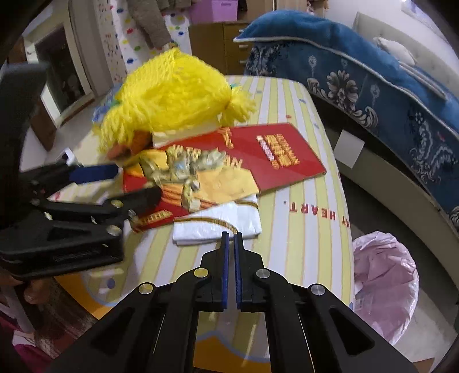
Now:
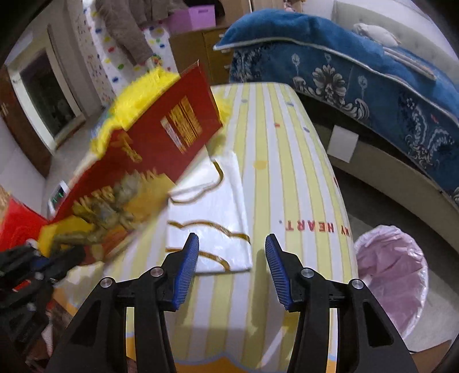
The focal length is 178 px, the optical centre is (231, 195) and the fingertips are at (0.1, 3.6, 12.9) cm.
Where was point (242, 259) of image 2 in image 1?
[251, 224]
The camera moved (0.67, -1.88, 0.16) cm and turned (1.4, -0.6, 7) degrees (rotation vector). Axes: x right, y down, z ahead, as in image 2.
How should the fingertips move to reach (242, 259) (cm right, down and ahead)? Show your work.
In image 1: (251, 224)
Lens distortion: too large to triangulate
Estimated depth ≈ 12.9 cm
Right of the camera ≈ 0.8 cm
Down from the camera ≈ 4.9 cm
Offset = (right, down, depth) - fingertips = (0.8, 4.9, 12.9) - (0.1, 3.6, 12.9) = (0.7, 1.3, 0.0) cm
If I closed now, would that point be between the fingertips? maybe
